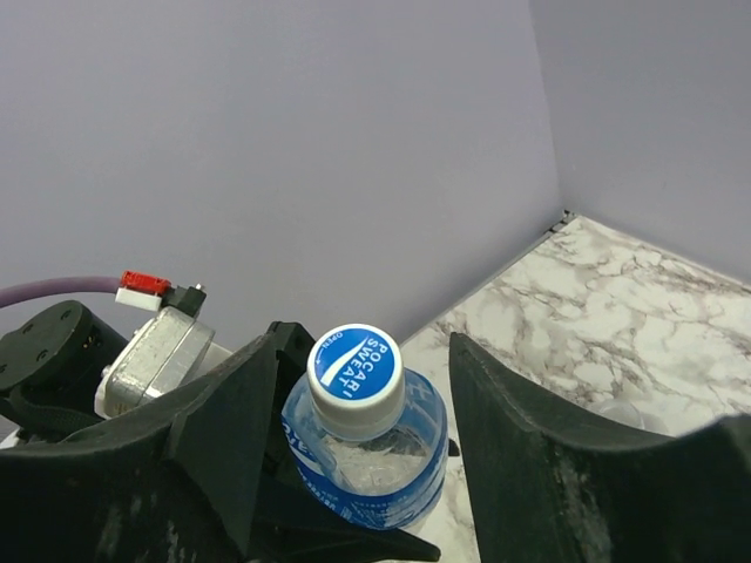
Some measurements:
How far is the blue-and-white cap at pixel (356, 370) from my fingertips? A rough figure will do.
1 cm.
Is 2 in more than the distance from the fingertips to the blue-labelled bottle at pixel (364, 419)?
Yes.
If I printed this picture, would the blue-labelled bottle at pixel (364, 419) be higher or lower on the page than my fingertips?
Lower.
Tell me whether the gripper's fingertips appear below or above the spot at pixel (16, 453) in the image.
Above.
